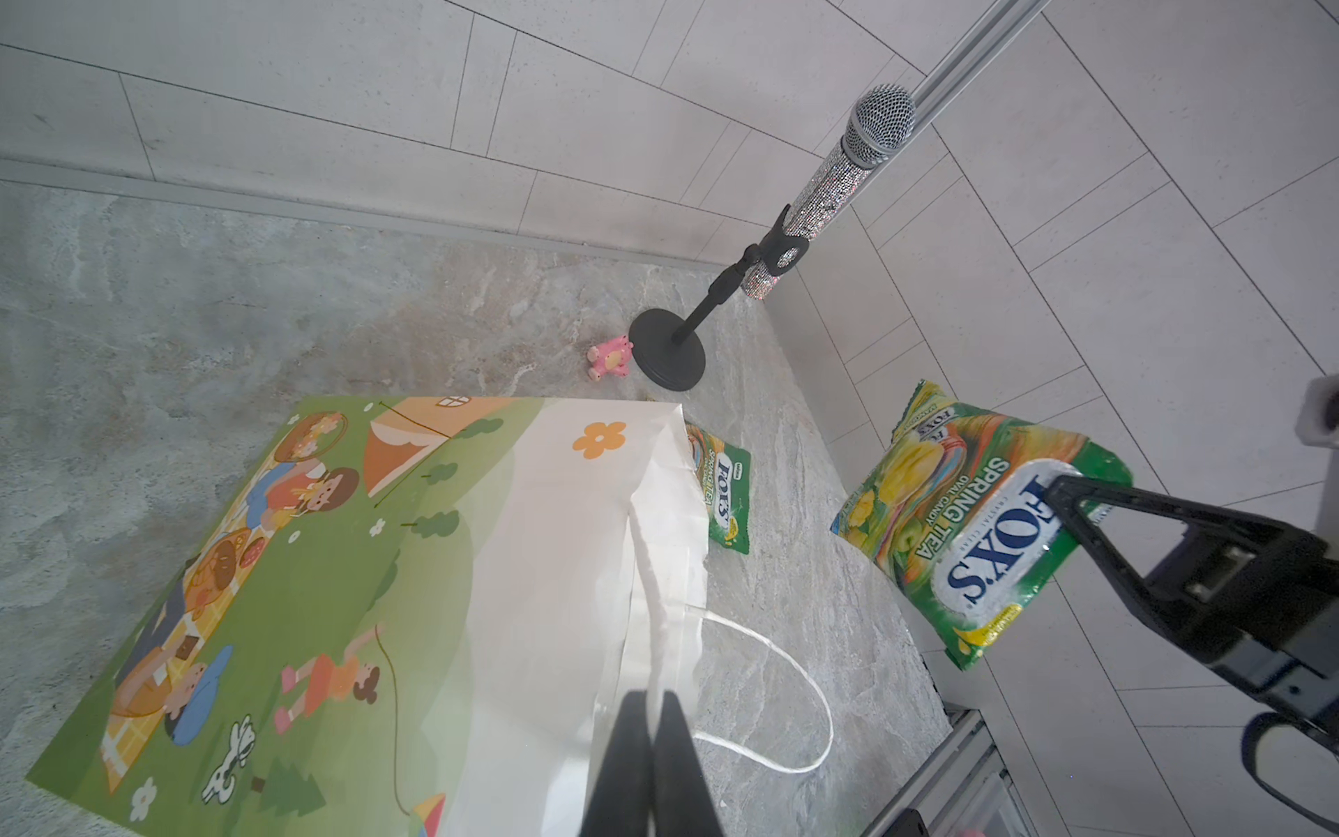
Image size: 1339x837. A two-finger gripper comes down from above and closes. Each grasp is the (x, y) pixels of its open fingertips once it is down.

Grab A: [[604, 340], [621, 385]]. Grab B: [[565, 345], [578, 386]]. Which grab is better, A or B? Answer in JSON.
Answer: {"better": "A", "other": "misses"}

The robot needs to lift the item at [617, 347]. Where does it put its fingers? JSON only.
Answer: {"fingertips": [[579, 363], [634, 364]]}

